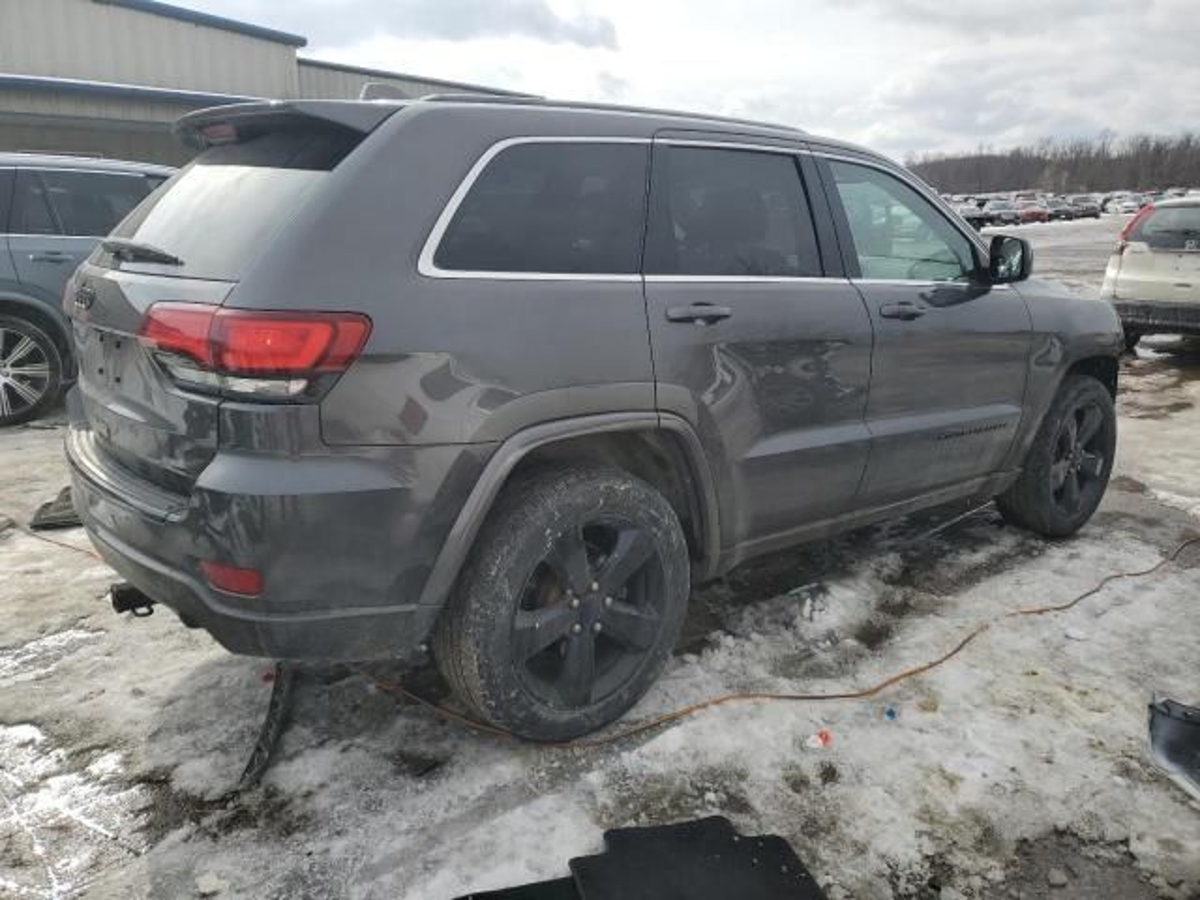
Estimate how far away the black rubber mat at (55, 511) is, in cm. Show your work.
Edge pixels: (29, 526), (76, 511)
True size ~ 24.4 cm
Apparent size = sqrt((76 - 29)**2 + (526 - 511)**2) = 49 px
Focal length ~ 890 px
Distance from the camera = focal length * true size / apparent size = 890 * 24.4 / 49 = 443.2 cm
